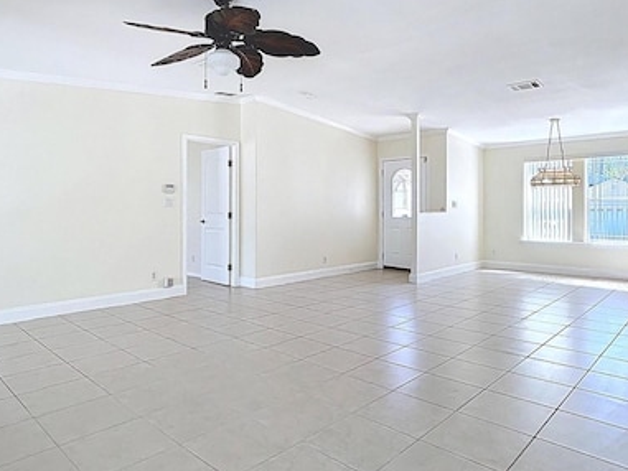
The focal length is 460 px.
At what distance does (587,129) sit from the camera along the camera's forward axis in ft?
24.3

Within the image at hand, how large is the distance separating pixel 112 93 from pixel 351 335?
157 inches

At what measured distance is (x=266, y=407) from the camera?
282cm

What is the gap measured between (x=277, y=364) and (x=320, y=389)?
1.91 feet

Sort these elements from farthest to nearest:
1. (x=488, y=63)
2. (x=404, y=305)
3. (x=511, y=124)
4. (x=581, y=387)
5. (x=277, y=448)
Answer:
(x=511, y=124) > (x=404, y=305) > (x=488, y=63) > (x=581, y=387) > (x=277, y=448)

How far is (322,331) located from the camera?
4.48m

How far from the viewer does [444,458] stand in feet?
7.37

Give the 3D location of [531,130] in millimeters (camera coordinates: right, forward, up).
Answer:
(3768, 7750, 1831)

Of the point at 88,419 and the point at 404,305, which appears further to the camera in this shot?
the point at 404,305

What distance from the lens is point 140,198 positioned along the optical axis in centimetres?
575

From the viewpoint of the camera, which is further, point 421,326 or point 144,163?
point 144,163

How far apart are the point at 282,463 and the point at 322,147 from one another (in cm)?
605

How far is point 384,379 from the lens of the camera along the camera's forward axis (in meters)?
3.25

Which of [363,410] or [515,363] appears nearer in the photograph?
[363,410]

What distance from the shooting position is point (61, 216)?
202 inches

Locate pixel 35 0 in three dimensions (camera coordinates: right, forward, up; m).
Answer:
(-1.99, 3.18, 1.68)

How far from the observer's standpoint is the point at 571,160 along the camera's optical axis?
8146 mm

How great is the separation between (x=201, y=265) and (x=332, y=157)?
288 cm

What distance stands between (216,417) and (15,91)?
4.20 meters

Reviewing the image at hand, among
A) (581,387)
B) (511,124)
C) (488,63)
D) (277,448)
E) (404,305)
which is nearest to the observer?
(277,448)

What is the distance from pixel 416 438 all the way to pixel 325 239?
5527 mm

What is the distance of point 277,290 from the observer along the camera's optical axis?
21.6 feet

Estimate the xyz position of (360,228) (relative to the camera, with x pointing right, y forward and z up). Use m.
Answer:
(0.87, 8.59, 0.16)
